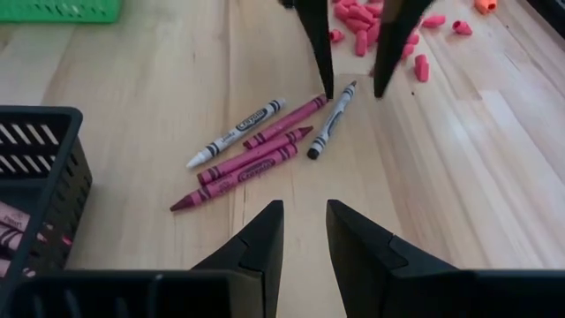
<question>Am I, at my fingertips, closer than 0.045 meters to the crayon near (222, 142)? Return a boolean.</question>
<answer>false</answer>
